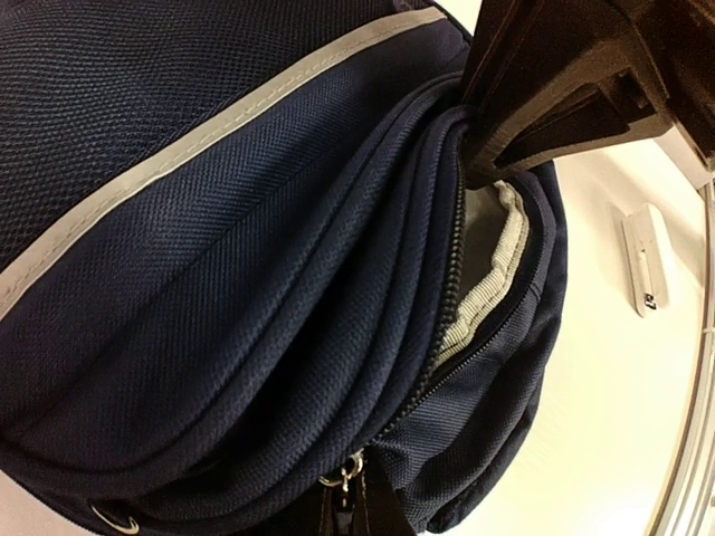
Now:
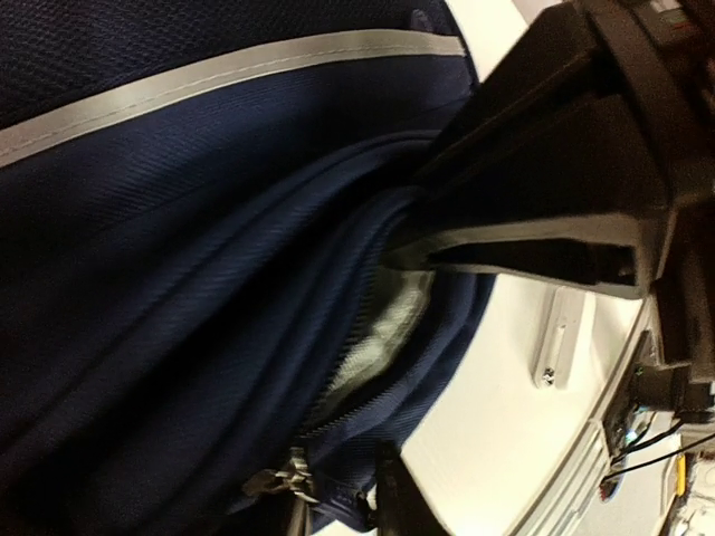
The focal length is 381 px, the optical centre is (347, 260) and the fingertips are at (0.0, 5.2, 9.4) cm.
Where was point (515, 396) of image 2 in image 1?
[628, 331]
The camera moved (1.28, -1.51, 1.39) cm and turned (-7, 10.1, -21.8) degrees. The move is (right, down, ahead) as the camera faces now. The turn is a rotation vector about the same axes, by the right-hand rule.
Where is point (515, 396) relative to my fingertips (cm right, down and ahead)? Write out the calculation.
In image 1: (628, 331)
Lens distortion: too large to triangulate
Depth by eye: about 29.2 cm
Right of the camera: about 14.4 cm
Down from the camera: about 11.7 cm
From the fingertips = (right, down, depth) - fingertips = (14.4, 11.7, 29.2) - (0.0, 5.2, 9.4) = (14.4, 6.5, 19.8) cm
Would the fingertips close on that exact spot? no
